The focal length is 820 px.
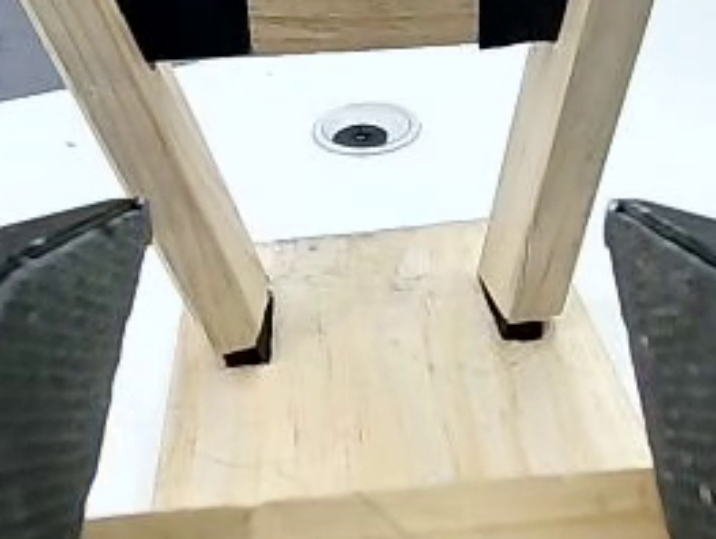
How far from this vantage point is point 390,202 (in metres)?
0.335

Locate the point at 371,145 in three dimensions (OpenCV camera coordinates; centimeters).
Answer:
(0.6, -5.8, 37.6)

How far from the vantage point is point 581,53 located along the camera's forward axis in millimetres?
200

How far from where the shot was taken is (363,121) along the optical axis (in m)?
0.396

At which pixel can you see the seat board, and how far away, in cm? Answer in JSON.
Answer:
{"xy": [368, 360], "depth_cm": 25.8}

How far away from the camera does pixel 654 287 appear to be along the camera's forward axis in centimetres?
8.4

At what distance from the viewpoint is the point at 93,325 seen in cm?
9.1

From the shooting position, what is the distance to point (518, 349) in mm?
258

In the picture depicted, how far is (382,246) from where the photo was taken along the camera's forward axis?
1.008 feet

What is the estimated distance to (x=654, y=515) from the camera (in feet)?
0.312
